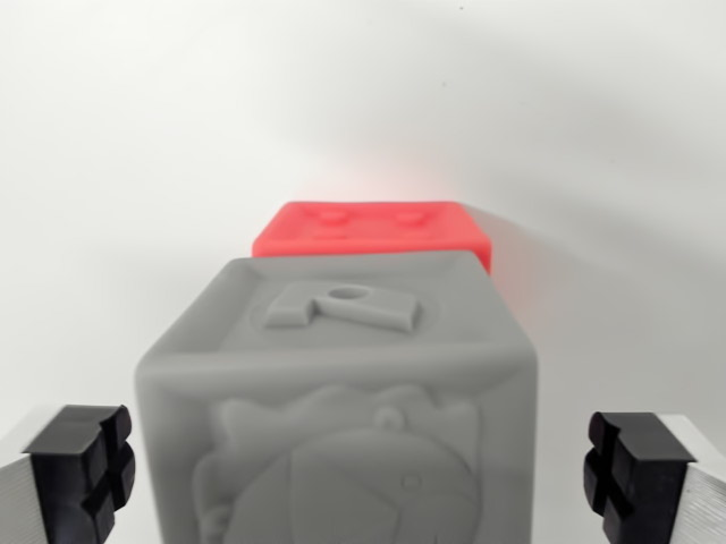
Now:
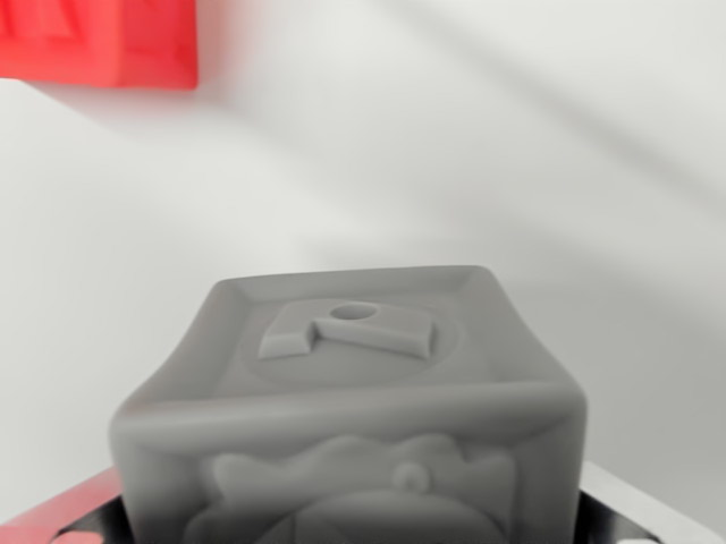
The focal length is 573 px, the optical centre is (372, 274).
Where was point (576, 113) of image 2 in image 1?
out of view
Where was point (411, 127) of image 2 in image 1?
[632, 367]
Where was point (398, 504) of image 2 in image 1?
moved
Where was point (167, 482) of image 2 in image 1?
moved
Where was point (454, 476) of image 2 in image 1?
moved
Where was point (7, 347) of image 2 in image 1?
out of view
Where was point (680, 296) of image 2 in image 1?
out of view
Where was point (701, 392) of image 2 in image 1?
out of view
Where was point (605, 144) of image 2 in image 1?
out of view
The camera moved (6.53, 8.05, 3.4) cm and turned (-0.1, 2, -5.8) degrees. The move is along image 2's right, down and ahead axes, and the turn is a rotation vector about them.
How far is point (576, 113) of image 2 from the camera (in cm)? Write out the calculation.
Match in image 1: out of view, so can't triangulate
Depth by eye ≈ 16.1 cm
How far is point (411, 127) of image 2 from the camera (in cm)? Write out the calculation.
Match in image 1: (632, 367)
Lens distortion: small
With the camera's turn undone = (632, 367) rotated by (0.1, -2, 5.8) degrees = (598, 389)
Parallax in y = 389 - 127 = 262 px
Pixels from centre = 389 - 274 = 115 px
Depth = (focal length · move down - pixels from centre · move ahead) / parallax = (573 · 8.05 - 115 · 3.4) / 262 = (4612.65 - 391) / 262 = 4221.65 / 262 = 16.1 cm
